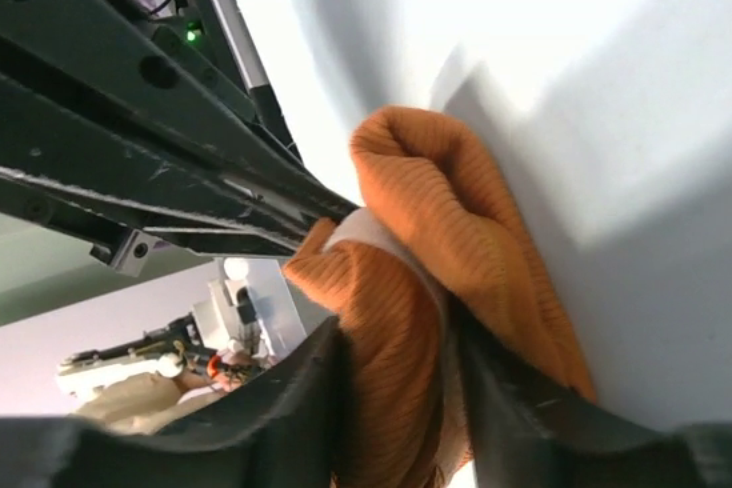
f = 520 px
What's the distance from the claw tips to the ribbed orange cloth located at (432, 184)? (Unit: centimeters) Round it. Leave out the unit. 4
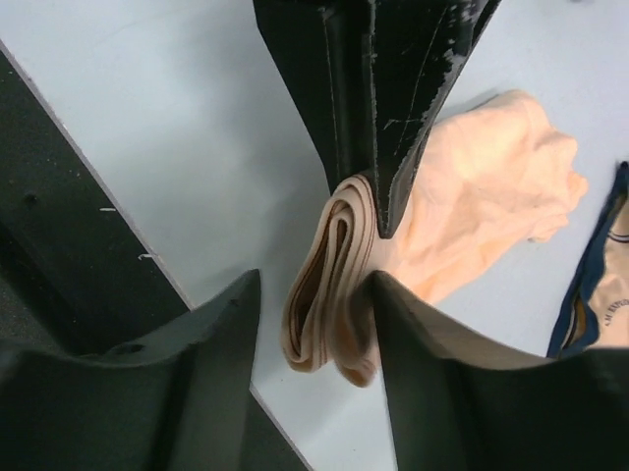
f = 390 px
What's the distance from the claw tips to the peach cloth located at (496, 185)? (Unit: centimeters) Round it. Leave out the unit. 14
